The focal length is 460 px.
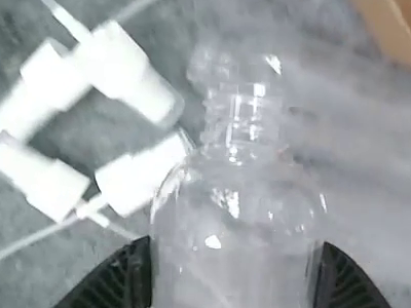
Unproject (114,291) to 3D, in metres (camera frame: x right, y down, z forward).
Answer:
(-0.022, 0.033, 0.111)

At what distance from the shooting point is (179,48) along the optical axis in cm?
20.0

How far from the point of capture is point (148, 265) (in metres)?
0.126

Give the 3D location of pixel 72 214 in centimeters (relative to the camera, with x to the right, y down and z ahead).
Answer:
(-6.3, 2.9, 22.2)

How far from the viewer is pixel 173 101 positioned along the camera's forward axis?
20.3 centimetres

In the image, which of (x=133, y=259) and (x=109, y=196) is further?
(x=109, y=196)

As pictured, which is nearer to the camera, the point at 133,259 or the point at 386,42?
the point at 133,259

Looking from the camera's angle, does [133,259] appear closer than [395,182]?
Yes

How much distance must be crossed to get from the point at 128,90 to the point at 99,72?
0.53 inches

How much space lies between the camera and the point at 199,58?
201 millimetres

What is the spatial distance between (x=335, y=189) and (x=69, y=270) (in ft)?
0.447

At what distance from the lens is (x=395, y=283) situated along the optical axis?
9.02 inches

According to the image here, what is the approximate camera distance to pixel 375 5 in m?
0.169

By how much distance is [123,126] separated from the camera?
0.210 meters

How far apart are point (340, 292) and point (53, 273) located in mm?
165

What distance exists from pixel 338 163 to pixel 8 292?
174 mm

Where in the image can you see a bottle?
(236, 213)

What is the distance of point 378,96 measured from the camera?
0.666 feet
